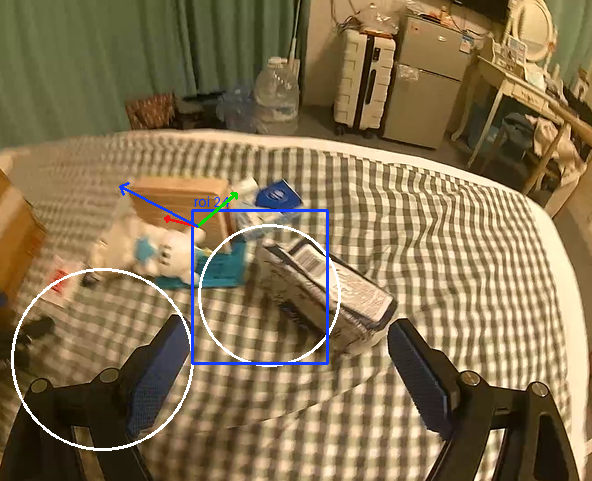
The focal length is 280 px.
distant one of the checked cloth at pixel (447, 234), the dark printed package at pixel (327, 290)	The checked cloth.
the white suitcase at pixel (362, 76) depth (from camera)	1.24 meters.
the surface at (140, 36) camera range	1.11 meters.
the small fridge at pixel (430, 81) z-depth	1.18 meters.
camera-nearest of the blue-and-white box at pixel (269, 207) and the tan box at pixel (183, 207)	The tan box.
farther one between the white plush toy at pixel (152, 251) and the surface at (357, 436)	The white plush toy at pixel (152, 251).
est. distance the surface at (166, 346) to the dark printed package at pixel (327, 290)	0.14 meters.
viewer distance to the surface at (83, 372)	0.19 meters.
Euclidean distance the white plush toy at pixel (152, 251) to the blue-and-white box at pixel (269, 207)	0.13 meters.
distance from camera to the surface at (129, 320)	0.23 meters.
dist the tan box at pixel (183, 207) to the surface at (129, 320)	0.13 meters.
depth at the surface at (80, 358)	0.20 meters.
